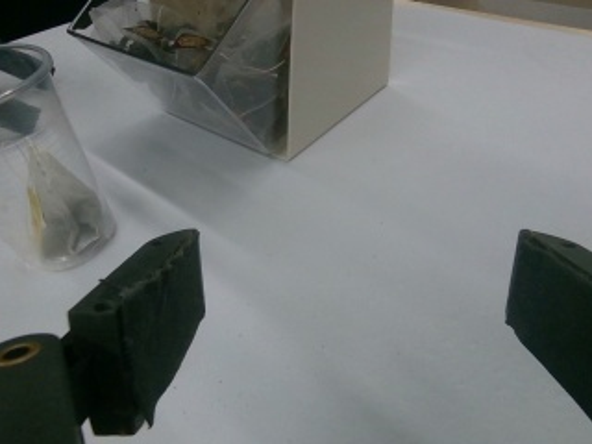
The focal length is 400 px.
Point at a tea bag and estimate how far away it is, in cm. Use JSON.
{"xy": [65, 208], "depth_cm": 19.1}
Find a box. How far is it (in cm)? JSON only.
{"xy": [293, 56], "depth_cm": 22.4}
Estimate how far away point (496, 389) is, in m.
0.155
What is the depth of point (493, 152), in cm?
25.7
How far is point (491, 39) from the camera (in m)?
0.376
